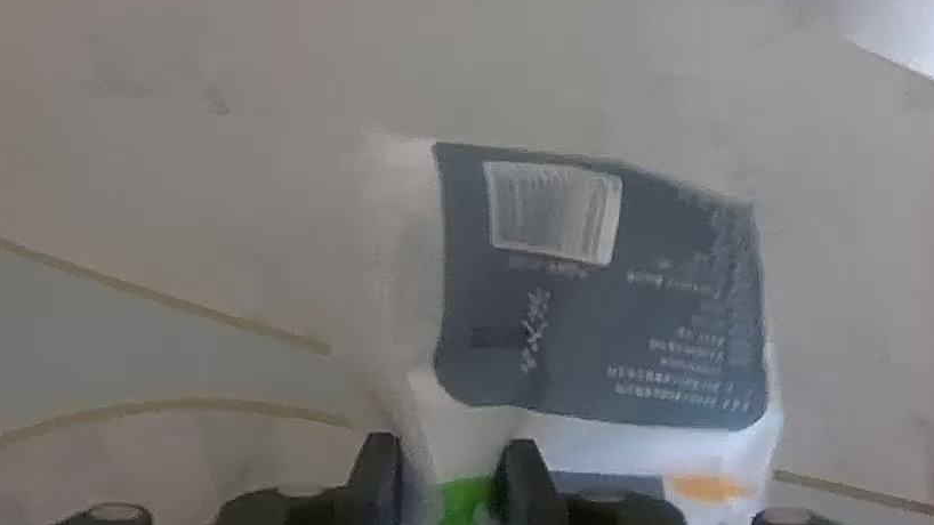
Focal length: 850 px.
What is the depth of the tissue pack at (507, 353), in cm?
15.2
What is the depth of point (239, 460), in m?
0.21
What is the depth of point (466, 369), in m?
0.14
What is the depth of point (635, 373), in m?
0.14
